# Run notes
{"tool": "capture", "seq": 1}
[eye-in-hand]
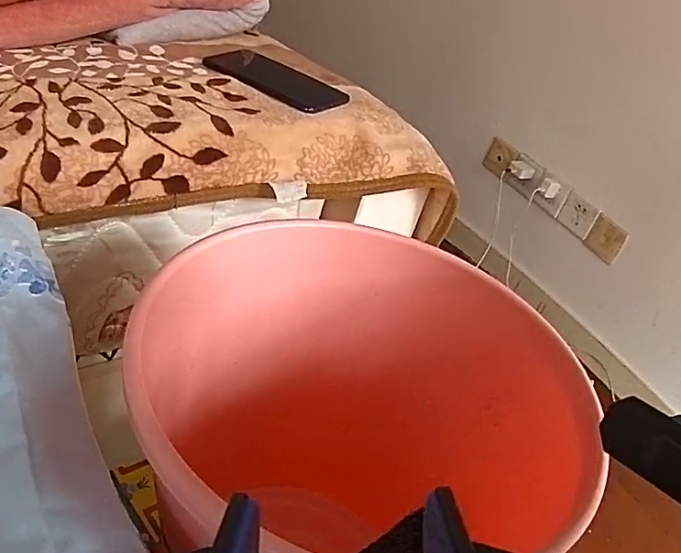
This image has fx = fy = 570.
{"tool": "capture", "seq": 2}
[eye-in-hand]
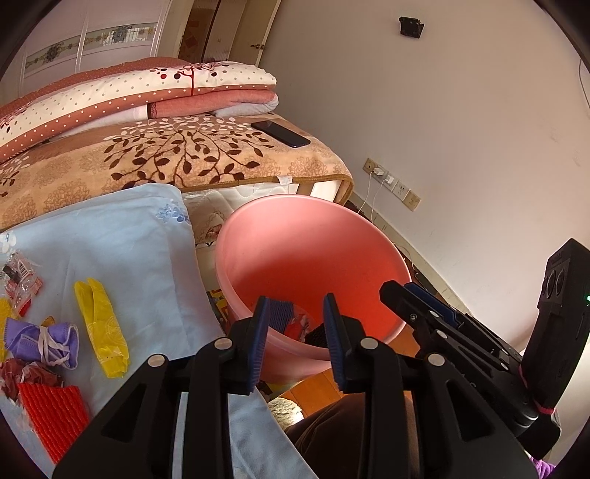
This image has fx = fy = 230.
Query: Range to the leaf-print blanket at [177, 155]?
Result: 34.8 cm.
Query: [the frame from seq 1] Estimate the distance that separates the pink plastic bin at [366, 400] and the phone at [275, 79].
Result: 35.4 cm.
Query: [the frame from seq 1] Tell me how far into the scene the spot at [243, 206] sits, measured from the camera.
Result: 48.3 cm.
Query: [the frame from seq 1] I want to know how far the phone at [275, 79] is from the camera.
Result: 55.9 cm.
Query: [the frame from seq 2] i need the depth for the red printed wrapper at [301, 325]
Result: 39.0 cm.
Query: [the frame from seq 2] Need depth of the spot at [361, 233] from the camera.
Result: 31.5 cm.
